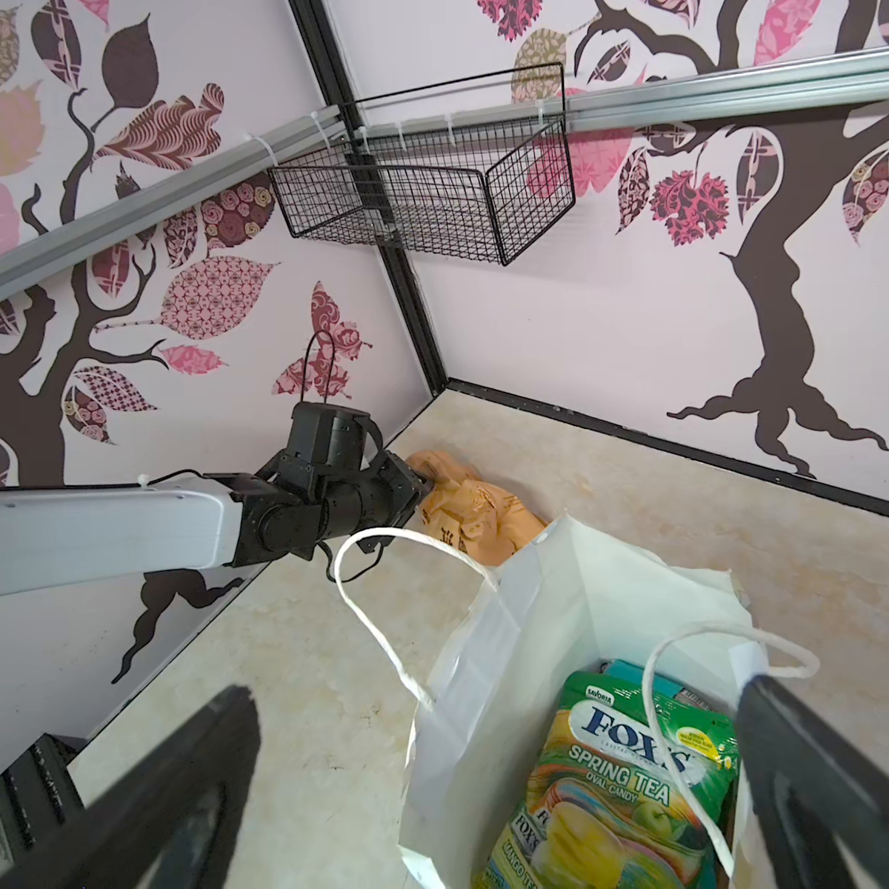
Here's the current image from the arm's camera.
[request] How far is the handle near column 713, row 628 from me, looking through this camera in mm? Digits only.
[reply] 308
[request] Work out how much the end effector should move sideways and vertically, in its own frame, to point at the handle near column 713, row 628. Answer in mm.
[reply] 138 right; 158 down
